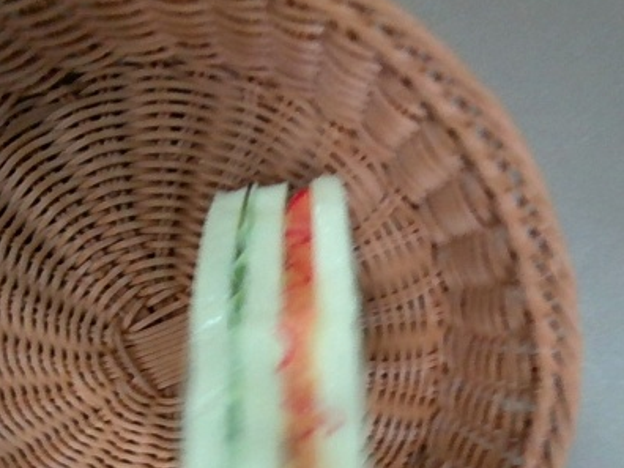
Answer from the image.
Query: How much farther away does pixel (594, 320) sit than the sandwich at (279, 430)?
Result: around 91 millimetres
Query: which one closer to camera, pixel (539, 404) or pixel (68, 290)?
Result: pixel (539, 404)
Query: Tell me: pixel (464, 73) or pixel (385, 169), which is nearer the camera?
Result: pixel (464, 73)
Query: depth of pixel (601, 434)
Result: around 256 millimetres
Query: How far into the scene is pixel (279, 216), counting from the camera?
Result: around 203 millimetres
